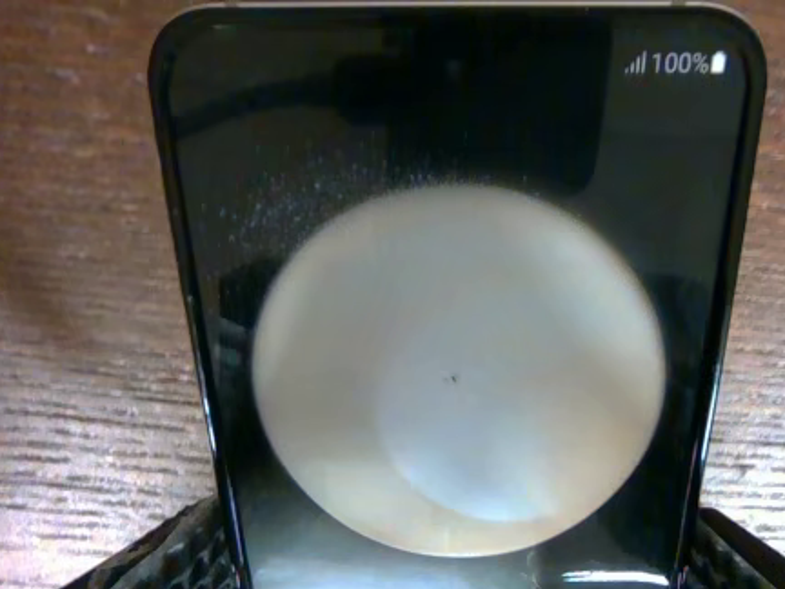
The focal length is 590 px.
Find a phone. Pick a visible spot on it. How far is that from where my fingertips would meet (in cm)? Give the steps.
Where the fingertips would meet: at (464, 537), depth ≈ 9.5 cm
Phone: at (571, 108), depth ≈ 6.8 cm
Forward = object depth - fingertip depth = 6.8 - 9.5 = -2.7 cm
Right of the fingertips ≈ 1.3 cm
Down from the fingertips ≈ -5.9 cm
Straight-line distance = sqrt(forward^2 + right^2 + down^2) = sqrt((-2.7)^2 + 1.3^2 + (-5.9)^2) = 6.6 cm
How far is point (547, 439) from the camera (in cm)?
7.9
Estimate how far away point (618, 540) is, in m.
0.087
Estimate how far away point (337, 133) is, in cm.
6.9
